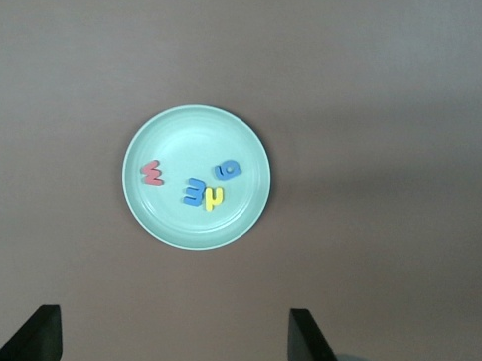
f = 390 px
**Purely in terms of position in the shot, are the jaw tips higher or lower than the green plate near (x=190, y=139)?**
Lower.

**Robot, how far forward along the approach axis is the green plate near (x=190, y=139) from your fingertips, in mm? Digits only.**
376

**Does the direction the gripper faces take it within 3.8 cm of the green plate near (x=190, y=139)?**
No.

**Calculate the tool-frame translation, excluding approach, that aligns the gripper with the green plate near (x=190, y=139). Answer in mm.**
5 left and 87 up

